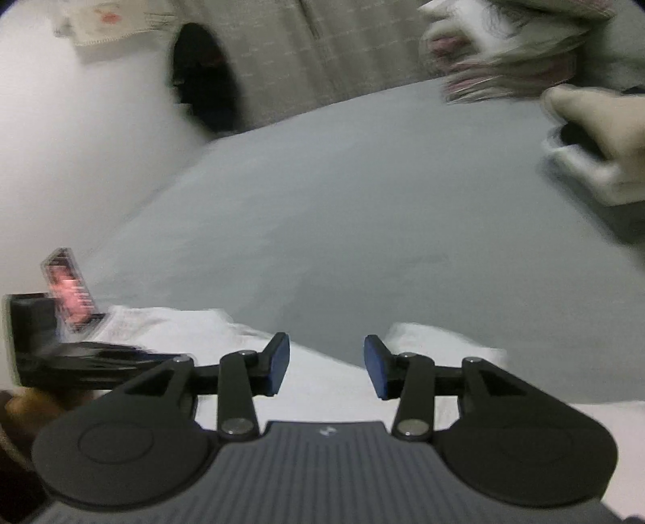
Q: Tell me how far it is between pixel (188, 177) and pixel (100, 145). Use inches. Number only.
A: 40.3
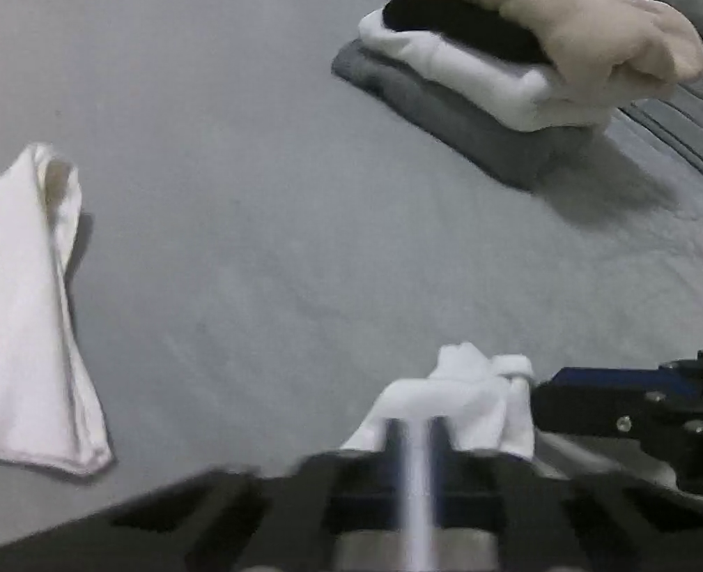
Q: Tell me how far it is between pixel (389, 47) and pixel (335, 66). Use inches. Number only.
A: 2.2
